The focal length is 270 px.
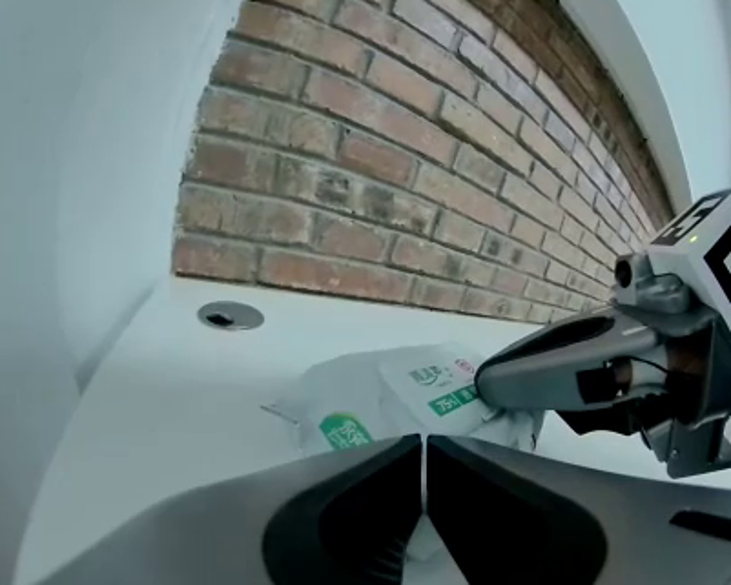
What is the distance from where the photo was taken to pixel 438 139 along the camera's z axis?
38.9cm

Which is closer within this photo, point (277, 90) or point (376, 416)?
point (376, 416)

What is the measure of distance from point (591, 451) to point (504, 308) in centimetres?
42.6

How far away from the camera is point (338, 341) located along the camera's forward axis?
301 millimetres

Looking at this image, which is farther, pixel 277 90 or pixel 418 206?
pixel 418 206

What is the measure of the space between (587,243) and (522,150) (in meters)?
0.409

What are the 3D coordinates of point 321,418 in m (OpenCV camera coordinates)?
(-0.024, 0.063, 0.133)

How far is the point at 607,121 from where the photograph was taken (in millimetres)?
494

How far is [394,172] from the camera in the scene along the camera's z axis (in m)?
0.387

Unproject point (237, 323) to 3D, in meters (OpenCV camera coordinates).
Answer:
(-0.131, 0.030, 0.277)

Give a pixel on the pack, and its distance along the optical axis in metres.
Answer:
(383, 390), 0.138 metres

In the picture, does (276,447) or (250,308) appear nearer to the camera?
(276,447)

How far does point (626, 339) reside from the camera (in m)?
0.092

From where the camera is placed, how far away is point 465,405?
0.142 m

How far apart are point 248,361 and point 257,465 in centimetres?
10.2

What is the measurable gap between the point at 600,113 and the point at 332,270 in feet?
2.526

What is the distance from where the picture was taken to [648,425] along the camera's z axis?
96 millimetres

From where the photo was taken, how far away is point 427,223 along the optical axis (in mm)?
434
